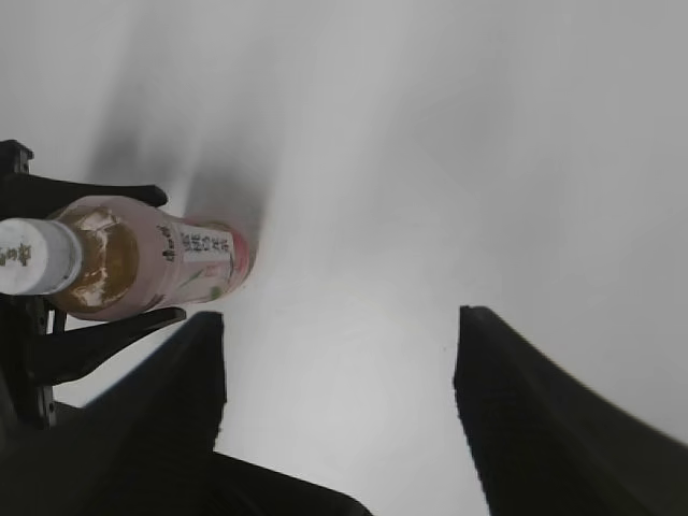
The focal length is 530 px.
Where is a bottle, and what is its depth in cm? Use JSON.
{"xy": [141, 264], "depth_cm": 24.4}
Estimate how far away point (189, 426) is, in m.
0.097
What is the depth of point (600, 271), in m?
0.383
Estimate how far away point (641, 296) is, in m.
0.380
